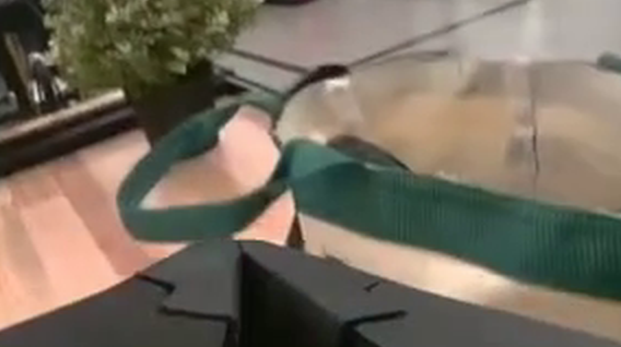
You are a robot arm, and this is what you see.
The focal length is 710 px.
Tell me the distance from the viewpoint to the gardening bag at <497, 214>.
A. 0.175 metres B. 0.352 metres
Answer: A. 0.175 metres
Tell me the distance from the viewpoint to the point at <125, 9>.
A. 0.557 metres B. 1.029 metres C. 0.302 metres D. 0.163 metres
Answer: A. 0.557 metres
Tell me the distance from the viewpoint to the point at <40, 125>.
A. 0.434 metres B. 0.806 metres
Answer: B. 0.806 metres
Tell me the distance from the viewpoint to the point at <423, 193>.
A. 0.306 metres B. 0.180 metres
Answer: B. 0.180 metres
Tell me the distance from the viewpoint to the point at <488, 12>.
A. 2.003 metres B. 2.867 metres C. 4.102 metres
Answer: C. 4.102 metres
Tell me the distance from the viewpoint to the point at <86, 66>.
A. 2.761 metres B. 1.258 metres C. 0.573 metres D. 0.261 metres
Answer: C. 0.573 metres
